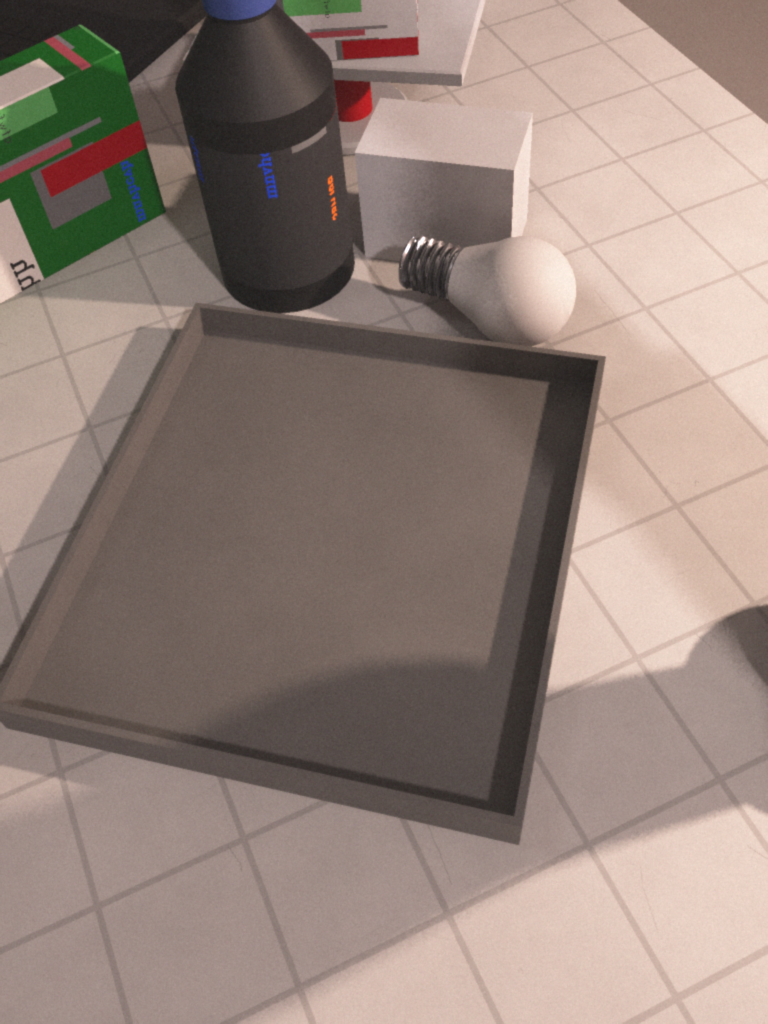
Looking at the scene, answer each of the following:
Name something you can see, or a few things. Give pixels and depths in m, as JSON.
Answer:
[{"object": "tray", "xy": [326, 568], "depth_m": 0.415}]

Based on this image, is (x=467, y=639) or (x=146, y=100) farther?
(x=146, y=100)

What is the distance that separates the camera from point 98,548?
1.404 feet

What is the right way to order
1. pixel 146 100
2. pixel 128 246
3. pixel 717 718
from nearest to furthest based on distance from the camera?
pixel 717 718 < pixel 128 246 < pixel 146 100

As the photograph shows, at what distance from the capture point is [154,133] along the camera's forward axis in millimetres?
605

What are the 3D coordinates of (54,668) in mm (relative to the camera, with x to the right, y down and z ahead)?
(-126, 60, 396)

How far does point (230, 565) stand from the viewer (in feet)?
1.373

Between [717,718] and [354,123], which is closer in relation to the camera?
[717,718]

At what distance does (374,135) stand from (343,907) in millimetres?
340

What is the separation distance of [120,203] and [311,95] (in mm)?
153

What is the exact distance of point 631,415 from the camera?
1.492 feet

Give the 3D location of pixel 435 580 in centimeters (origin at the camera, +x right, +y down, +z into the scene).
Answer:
(2.0, 2.7, 40.8)

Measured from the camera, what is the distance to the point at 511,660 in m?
0.385

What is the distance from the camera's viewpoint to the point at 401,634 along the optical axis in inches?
15.54

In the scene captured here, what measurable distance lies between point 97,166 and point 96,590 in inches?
8.99

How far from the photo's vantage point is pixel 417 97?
23.98 inches

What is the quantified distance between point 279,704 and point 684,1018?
0.551 ft

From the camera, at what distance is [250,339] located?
495mm
